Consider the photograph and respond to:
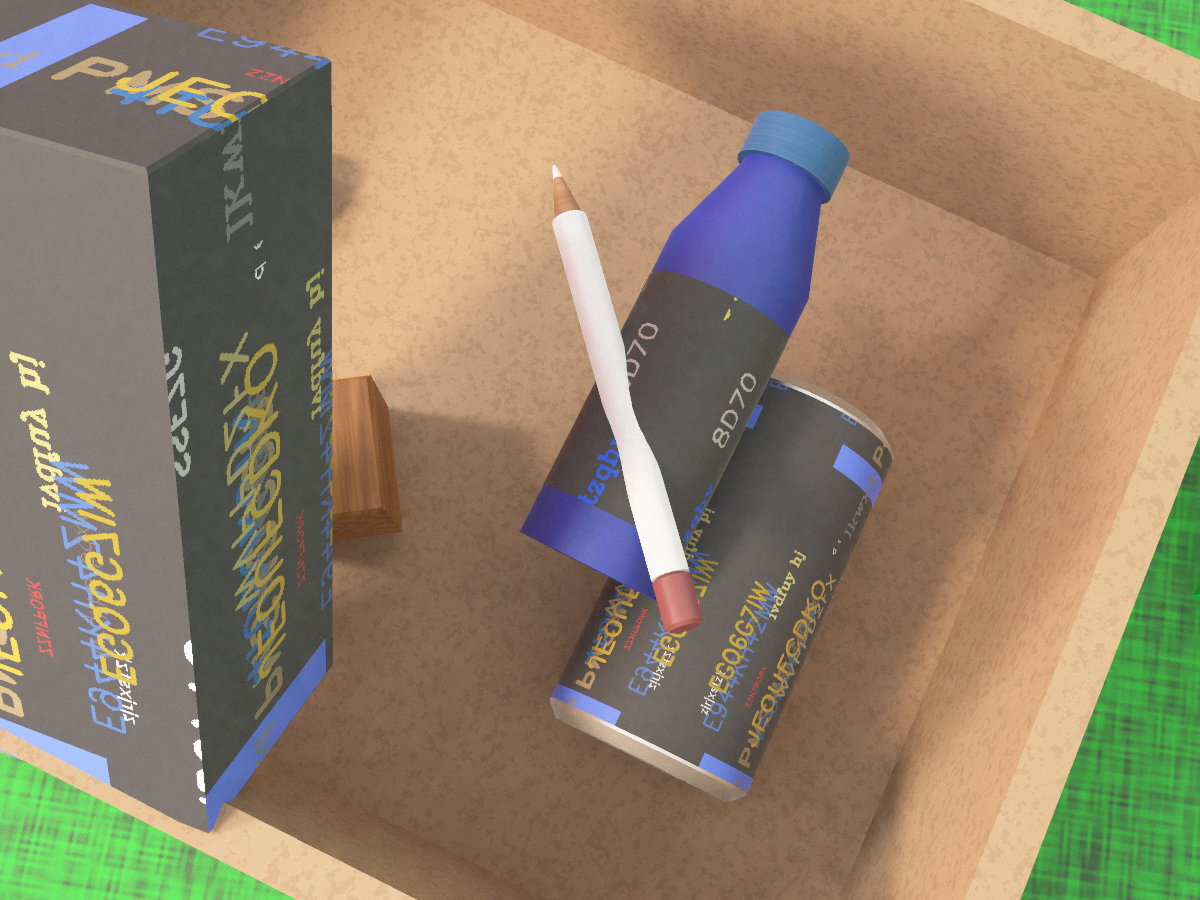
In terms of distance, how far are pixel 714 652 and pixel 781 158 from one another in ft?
0.463

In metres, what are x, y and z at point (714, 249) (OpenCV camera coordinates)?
(0.031, -0.055, 0.358)

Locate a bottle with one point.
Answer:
(698, 347)

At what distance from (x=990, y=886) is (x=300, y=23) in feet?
1.226

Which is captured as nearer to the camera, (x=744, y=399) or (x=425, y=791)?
(x=744, y=399)

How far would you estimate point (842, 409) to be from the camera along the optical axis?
39.0 centimetres

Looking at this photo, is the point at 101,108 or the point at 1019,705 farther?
the point at 1019,705

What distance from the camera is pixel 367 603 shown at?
0.439 m

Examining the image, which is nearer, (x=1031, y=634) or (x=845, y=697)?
(x=1031, y=634)

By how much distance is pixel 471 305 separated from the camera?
1.515ft

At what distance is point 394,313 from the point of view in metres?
0.460

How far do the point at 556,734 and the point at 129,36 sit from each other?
261 millimetres

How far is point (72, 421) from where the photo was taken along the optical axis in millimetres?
246

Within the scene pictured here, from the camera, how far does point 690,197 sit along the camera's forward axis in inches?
18.60

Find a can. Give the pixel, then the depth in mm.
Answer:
[746,594], 377 mm

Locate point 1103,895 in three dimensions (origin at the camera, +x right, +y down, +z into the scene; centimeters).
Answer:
(16.5, 14.6, 42.7)

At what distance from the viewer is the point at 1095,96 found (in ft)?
1.230

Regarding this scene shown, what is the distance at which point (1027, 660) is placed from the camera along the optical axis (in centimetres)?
34.8

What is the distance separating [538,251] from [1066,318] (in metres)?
0.190
